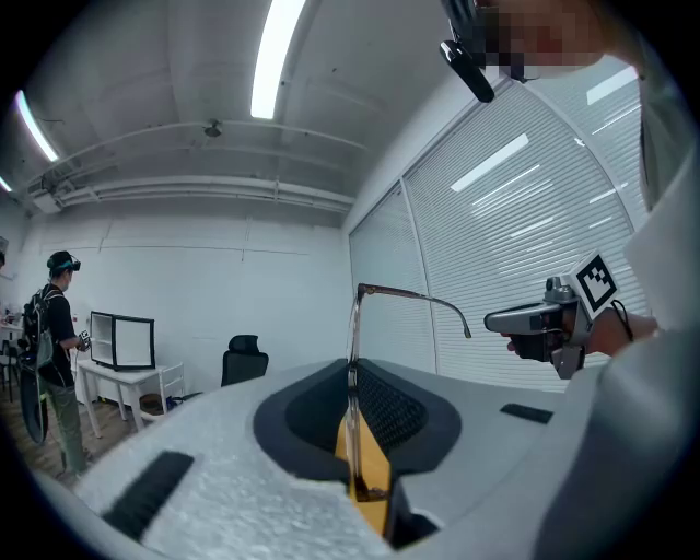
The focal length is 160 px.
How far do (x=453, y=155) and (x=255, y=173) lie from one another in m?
2.300

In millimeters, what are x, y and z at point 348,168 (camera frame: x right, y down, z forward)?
(-25, -1603, 2122)

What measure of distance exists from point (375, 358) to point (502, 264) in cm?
131.3

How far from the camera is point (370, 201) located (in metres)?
1.702

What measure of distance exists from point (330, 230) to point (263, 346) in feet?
5.967

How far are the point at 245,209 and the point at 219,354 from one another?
189.2 centimetres

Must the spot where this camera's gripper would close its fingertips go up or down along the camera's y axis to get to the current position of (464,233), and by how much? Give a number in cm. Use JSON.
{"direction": "up", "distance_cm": 31.3}

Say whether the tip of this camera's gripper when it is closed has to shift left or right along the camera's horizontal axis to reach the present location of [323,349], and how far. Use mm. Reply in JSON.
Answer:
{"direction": "left", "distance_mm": 336}

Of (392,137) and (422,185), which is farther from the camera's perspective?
(392,137)

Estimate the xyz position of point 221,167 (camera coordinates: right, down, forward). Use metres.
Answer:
(-1.834, -1.597, 1.721)

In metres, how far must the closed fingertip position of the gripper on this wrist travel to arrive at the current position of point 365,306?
1.643

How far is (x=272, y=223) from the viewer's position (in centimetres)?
209.4

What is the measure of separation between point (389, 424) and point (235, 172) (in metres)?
2.934

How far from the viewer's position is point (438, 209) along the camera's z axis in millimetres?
958

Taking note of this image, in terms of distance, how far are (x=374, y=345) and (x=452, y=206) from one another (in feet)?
4.382

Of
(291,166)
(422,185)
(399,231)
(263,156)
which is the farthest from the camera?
(291,166)

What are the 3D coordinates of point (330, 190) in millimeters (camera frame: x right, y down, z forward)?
(-297, -1374, 2357)

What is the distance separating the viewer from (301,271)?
207.3 cm

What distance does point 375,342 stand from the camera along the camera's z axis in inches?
59.67

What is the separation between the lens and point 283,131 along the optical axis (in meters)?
1.597

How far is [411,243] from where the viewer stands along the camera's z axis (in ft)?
3.820

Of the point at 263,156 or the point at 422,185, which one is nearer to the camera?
the point at 422,185

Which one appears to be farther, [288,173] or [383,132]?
[288,173]

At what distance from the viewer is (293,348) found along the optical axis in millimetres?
1799

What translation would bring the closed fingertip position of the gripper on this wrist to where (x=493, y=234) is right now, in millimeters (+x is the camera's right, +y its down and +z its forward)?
(708, -278, 543)

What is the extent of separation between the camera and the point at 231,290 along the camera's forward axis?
1.678 meters

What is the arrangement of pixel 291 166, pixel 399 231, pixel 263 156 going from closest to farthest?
pixel 399 231 → pixel 263 156 → pixel 291 166
